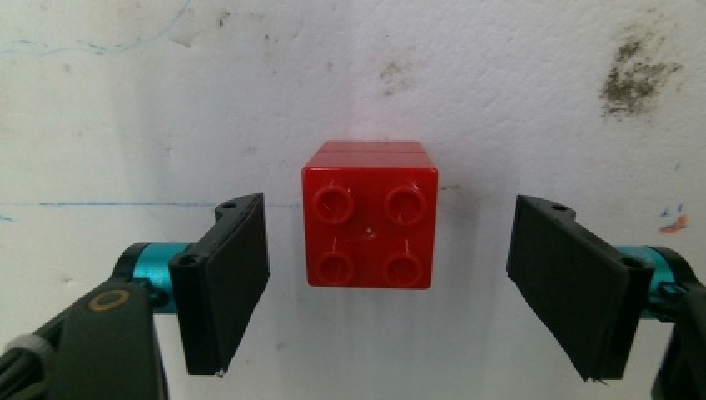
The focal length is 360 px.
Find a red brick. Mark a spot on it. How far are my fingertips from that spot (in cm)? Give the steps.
Where the fingertips would meet: at (384, 224), depth ≈ 11.4 cm
Red brick: at (370, 215), depth ≈ 8.5 cm
Forward = object depth - fingertip depth = 8.5 - 11.4 = -2.9 cm
Right of the fingertips ≈ -0.6 cm
Down from the fingertips ≈ -0.4 cm
Total distance = √(forward² + right² + down²) = √((-2.9)² + (-0.6)² + (-0.4)²) = 3.0 cm
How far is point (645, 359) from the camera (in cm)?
14.0
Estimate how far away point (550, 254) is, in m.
0.08
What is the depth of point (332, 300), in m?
0.14
